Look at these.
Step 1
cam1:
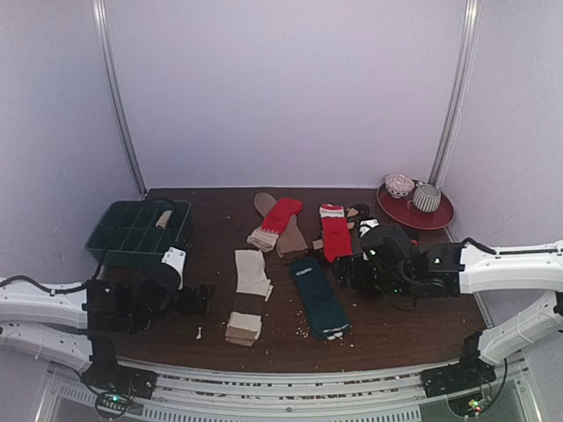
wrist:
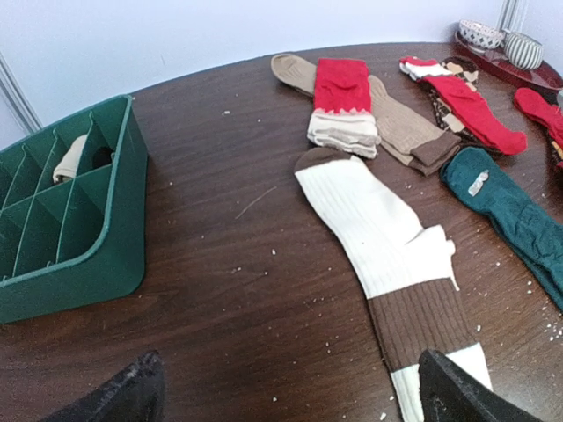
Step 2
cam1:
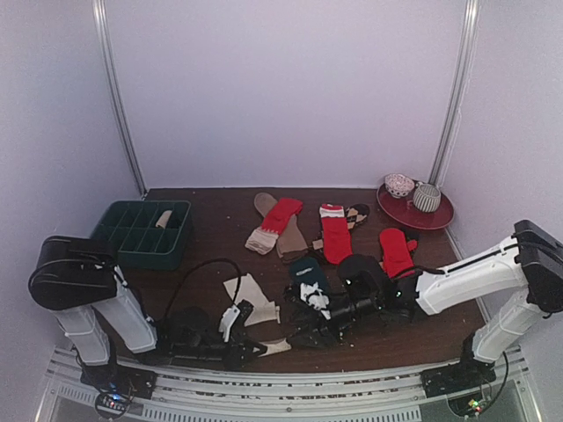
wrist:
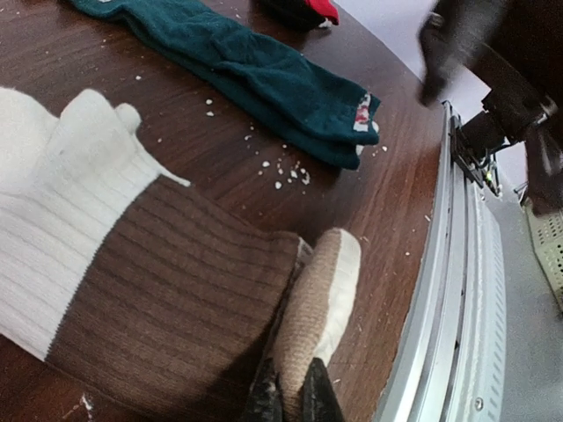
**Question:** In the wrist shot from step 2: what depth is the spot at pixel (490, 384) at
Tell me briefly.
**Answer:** Close to 167 mm.

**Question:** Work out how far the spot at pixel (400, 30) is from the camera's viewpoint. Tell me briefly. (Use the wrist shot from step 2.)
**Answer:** Depth: 516 mm.

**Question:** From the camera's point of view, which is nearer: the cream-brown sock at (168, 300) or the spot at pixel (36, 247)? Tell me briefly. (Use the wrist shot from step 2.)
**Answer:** The spot at pixel (36, 247).

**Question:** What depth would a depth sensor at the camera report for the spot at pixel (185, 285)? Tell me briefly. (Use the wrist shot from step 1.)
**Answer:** About 247 mm.

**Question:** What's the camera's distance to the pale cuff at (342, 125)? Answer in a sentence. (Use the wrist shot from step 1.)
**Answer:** It's roughly 336 mm from the lens.

